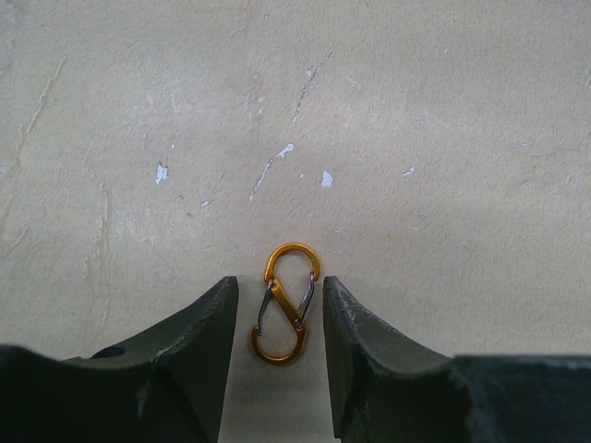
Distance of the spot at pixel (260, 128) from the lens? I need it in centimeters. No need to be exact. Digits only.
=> 16
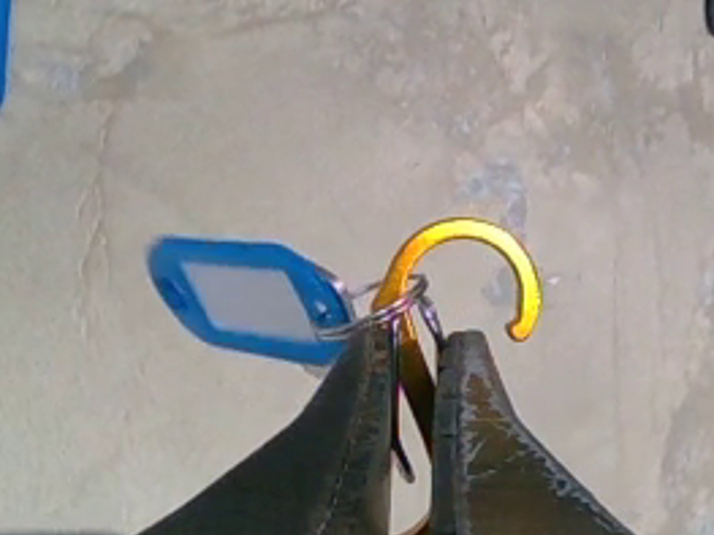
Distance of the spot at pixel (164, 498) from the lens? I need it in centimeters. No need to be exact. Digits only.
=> 29
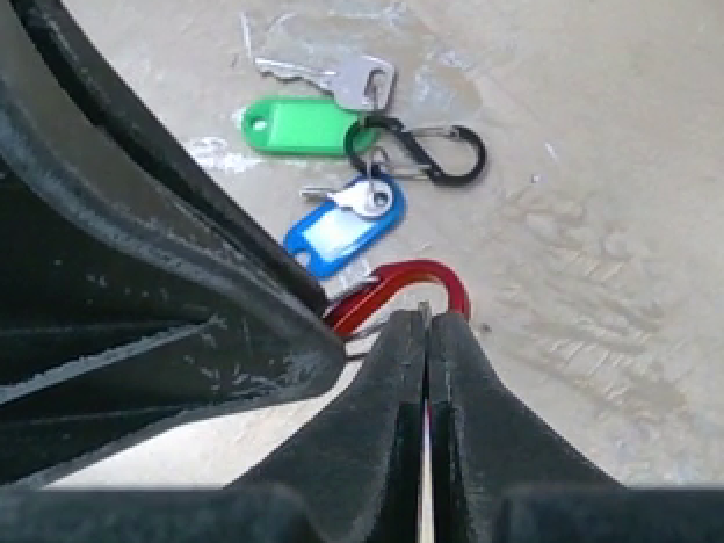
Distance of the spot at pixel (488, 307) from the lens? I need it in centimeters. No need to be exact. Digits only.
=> 32
